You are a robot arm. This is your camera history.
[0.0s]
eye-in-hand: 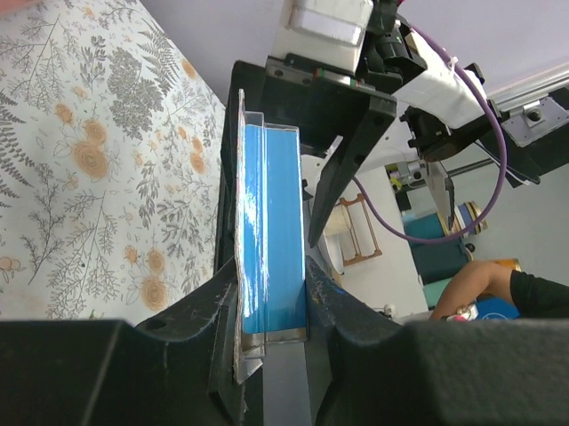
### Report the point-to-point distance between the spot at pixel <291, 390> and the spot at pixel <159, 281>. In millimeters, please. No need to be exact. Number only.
364

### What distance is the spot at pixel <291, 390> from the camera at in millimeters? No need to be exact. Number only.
642

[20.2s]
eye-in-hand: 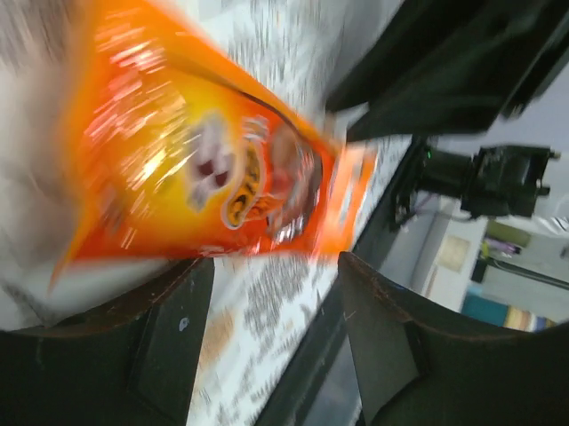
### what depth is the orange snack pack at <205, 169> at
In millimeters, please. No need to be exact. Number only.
120

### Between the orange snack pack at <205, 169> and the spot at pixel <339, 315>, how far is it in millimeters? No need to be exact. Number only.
293

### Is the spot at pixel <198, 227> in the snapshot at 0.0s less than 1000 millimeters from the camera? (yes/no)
yes

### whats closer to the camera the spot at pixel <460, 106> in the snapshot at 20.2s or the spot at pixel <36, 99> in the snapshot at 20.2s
spot at pixel <36, 99> in the snapshot at 20.2s

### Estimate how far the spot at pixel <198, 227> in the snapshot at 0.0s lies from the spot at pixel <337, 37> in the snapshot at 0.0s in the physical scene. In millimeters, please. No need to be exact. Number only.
405

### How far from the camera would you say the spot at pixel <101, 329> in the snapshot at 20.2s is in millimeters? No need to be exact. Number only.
66

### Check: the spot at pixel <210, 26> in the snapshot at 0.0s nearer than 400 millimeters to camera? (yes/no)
no

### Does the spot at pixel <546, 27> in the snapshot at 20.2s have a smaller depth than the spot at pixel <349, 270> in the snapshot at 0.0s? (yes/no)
yes

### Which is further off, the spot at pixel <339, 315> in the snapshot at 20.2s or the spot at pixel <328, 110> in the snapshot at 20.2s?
spot at pixel <339, 315> in the snapshot at 20.2s

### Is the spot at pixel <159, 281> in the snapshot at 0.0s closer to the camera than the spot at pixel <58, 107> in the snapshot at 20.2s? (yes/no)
no

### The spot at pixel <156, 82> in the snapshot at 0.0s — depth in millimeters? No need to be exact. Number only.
562

